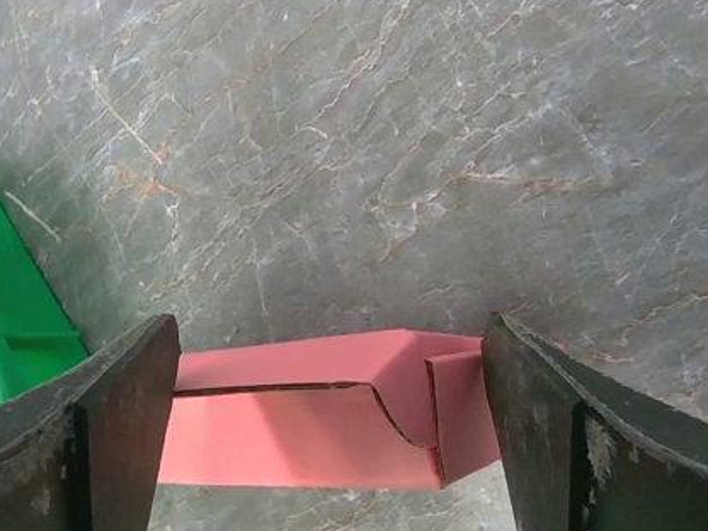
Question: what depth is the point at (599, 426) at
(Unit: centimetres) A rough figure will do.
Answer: 9 centimetres

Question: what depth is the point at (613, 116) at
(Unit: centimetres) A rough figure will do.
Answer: 19 centimetres

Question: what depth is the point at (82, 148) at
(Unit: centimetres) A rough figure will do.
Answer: 35 centimetres

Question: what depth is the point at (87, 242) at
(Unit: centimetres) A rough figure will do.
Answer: 34 centimetres

